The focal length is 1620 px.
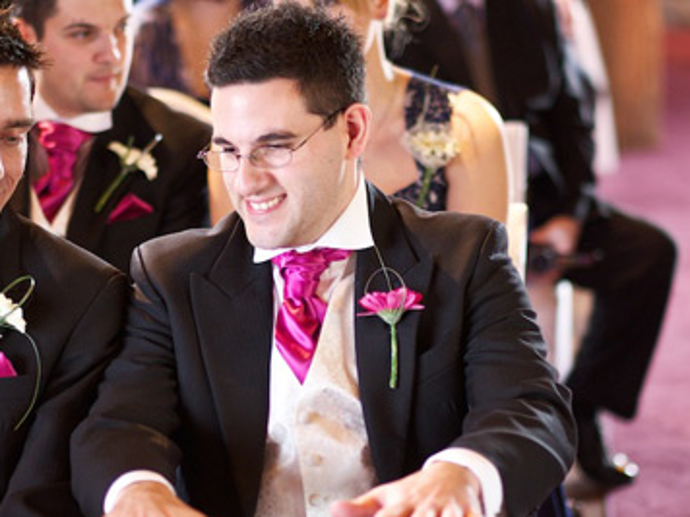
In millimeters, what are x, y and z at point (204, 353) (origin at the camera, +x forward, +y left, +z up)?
(2509, 218, -147)

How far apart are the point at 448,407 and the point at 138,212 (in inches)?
46.2

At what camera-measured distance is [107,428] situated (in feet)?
7.82

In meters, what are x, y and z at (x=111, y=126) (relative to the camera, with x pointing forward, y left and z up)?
(3.57, 0.52, 0.29)

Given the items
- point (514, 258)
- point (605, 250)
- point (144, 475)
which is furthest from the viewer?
point (605, 250)

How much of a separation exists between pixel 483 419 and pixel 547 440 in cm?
10

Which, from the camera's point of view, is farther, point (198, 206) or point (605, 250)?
point (605, 250)

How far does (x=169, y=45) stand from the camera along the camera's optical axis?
476 cm

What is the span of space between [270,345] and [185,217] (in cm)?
108

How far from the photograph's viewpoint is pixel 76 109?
3.55 metres

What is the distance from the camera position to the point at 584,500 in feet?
14.8

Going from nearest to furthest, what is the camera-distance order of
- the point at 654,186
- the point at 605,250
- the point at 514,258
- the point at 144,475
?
the point at 144,475
the point at 514,258
the point at 605,250
the point at 654,186

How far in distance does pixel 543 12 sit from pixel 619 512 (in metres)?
1.45

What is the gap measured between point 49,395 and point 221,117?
51 cm

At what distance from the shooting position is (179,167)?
354 centimetres

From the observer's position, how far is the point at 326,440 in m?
2.50

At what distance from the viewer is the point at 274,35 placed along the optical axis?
249cm

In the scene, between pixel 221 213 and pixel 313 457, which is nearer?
pixel 313 457

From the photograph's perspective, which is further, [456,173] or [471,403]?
[456,173]

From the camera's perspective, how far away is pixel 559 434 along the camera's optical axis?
2.39 m

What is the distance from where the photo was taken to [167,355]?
2.54 metres

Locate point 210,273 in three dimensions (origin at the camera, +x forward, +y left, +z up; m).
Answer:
(2.55, 0.21, -0.02)

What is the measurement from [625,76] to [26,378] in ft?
24.5
